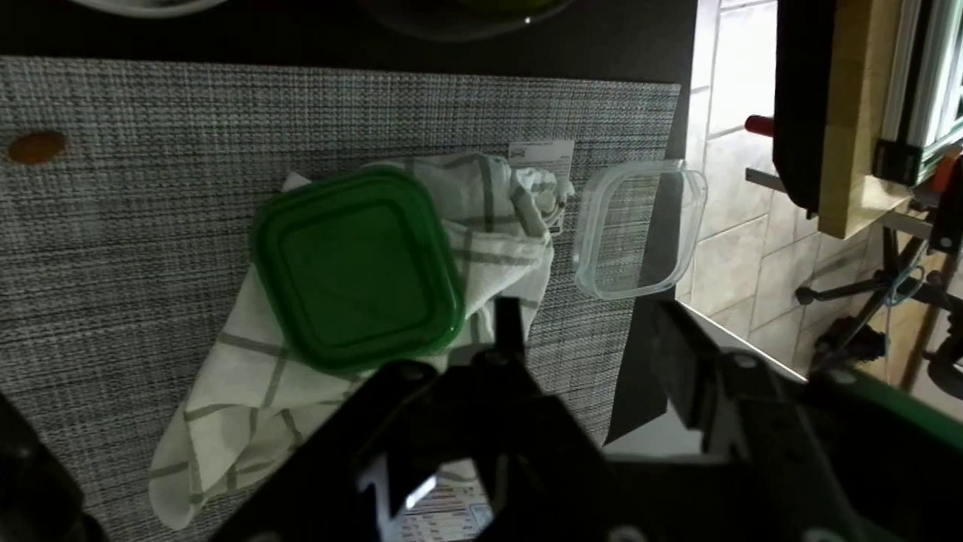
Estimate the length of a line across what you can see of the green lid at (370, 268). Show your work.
Real span ≈ 7.9 cm
Edge pixels: (270, 302), (448, 242)
Span in pixels = √((448 - 270)² + (302 - 242)²) = 188 px
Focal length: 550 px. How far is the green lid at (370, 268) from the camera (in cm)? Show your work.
Distance = focal length × real span / span in pixels = 550 × 7.9 / 188 = 23.1 cm
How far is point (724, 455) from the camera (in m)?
0.105
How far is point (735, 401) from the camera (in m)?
0.103
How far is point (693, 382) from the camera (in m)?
0.135
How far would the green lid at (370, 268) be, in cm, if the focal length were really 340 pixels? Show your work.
Distance = focal length × real span / span in pixels = 340 × 7.9 / 188 = 14.3 cm
